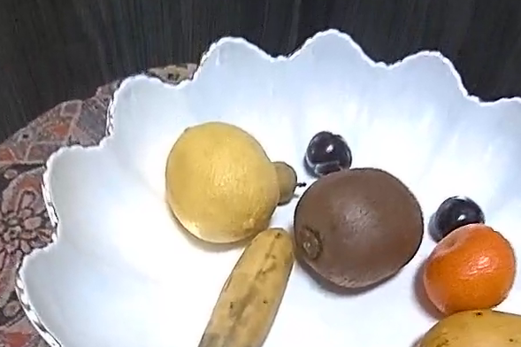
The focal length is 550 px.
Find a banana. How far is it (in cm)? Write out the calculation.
Pixel: (238, 325)
Edges: (208, 318), (263, 342)
Span in pixels = sqrt((263 - 208)^2 + (342 - 318)^2) = 60 px
Physical span: about 2.5 cm
Distance from the camera = focal length * physical span / span in pixels = 550 * 2.5 / 60 = 22.9 cm
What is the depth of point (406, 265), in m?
0.277
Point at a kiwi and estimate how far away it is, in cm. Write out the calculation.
Pixel: (360, 226)
Edges: (309, 274), (401, 181)
Span in pixels = sqrt((401 - 309)^2 + (274 - 181)^2) = 131 px
Physical span: about 6.2 cm
Distance from the camera = focal length * physical span / span in pixels = 550 * 6.2 / 131 = 26.0 cm
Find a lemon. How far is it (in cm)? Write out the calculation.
Pixel: (223, 180)
Edges: (173, 145), (267, 226)
Span in pixels = sqrt((267 - 173)^2 + (226 - 145)^2) = 124 px
Physical span: about 6.0 cm
Distance from the camera = focal length * physical span / span in pixels = 550 * 6.0 / 124 = 26.6 cm
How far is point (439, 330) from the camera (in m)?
0.221
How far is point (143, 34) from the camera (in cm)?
41.4
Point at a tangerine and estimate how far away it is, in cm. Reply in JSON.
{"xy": [467, 267], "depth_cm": 22.7}
